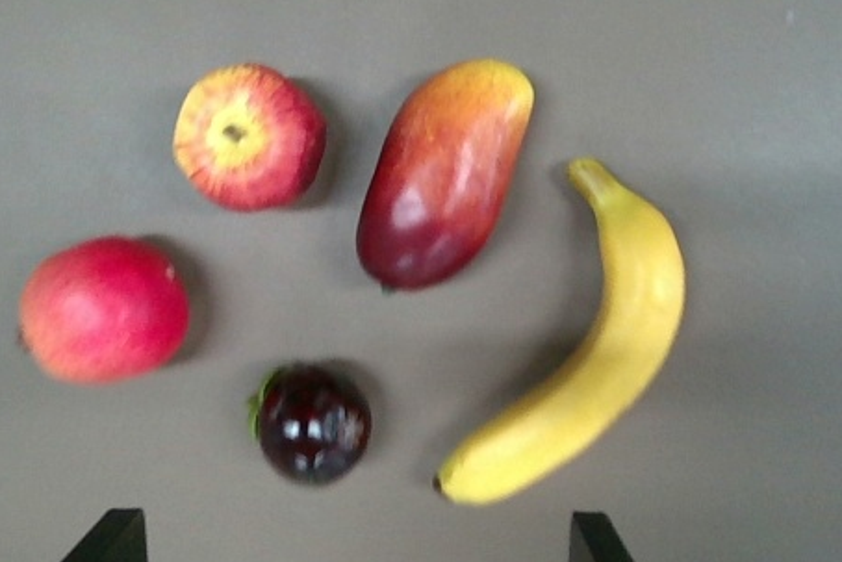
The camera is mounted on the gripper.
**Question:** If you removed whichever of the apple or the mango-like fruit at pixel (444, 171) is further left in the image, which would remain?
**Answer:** the mango-like fruit

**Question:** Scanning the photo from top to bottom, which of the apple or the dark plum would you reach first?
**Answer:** the apple

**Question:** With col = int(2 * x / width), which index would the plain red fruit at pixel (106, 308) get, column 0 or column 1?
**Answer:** column 0

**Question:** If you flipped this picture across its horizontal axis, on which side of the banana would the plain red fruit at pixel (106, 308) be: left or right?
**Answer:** left

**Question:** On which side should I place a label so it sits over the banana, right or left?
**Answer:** right

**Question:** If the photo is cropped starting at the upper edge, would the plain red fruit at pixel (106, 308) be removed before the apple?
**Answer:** no

